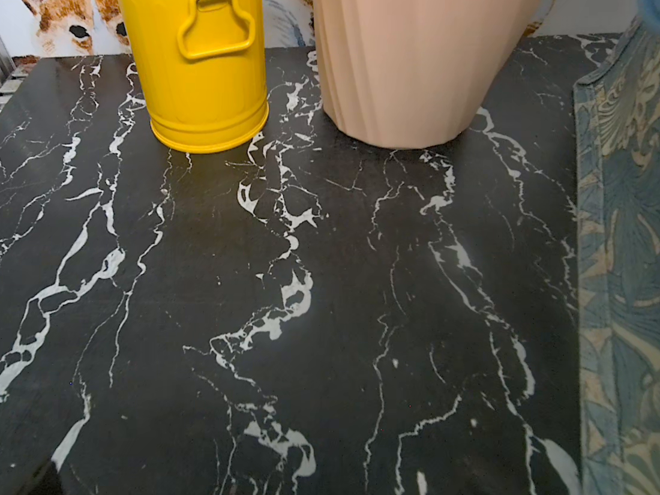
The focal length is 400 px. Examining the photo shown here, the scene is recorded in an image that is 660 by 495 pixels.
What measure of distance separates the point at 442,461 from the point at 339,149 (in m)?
0.18

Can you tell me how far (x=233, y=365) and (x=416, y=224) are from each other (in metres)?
0.13

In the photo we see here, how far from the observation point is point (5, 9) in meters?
0.33

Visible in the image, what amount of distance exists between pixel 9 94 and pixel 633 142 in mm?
447

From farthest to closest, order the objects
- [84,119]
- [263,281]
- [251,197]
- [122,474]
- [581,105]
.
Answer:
[581,105] > [84,119] > [251,197] > [263,281] > [122,474]

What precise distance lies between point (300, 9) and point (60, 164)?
0.24 metres

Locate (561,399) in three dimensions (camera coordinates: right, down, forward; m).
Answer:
(0.093, 0.059, 0.186)

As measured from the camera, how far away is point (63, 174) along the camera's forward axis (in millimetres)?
249

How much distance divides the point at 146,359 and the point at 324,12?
7.96 inches

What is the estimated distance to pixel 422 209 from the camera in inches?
9.82

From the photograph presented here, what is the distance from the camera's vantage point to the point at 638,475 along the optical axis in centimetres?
16.0

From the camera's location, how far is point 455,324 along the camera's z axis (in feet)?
0.67

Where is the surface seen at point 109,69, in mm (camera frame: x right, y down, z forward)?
(-200, -151, 336)

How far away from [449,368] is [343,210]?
0.10m

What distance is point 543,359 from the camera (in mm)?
197

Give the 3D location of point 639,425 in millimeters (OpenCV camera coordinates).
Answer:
(110, 61, 168)

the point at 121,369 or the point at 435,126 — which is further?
the point at 435,126

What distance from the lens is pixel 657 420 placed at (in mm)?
163

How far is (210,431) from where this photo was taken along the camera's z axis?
16.1cm

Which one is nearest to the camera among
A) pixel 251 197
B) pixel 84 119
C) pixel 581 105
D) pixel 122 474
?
pixel 122 474

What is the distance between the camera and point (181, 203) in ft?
0.79

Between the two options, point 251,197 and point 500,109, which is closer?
point 251,197

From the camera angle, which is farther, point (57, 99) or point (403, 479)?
point (57, 99)
